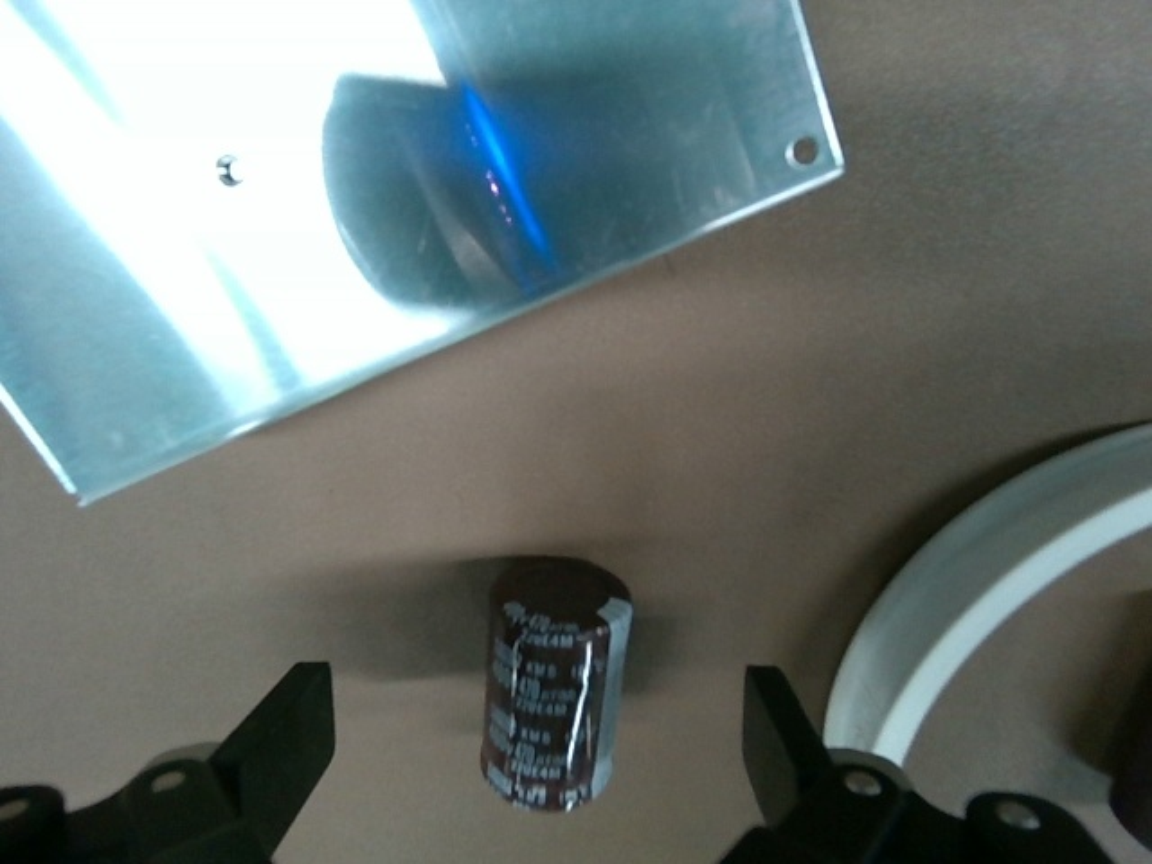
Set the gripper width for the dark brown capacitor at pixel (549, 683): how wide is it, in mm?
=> 28 mm, roughly.
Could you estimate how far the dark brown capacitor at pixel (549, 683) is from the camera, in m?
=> Roughly 0.138 m from the viewpoint.
